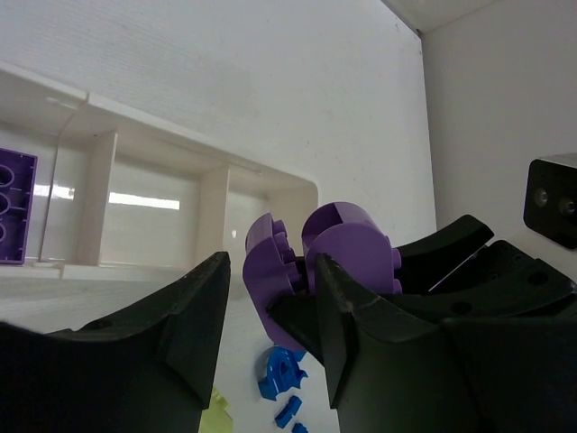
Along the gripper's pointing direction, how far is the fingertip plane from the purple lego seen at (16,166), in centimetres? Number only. 6
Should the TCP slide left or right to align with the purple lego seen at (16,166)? left
